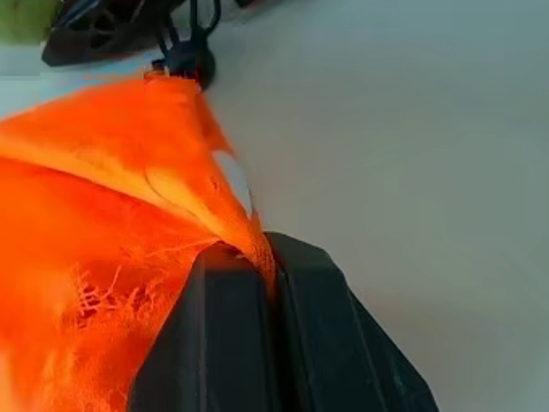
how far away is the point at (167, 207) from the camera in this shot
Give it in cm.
about 10.7 centimeters
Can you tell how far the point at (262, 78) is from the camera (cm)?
about 20.5 centimeters
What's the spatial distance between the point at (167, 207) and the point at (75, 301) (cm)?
about 2.3 centimeters
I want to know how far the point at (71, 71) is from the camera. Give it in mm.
about 235 millimeters
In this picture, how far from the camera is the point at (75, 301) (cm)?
about 10.6 centimeters
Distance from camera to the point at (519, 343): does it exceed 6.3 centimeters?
yes
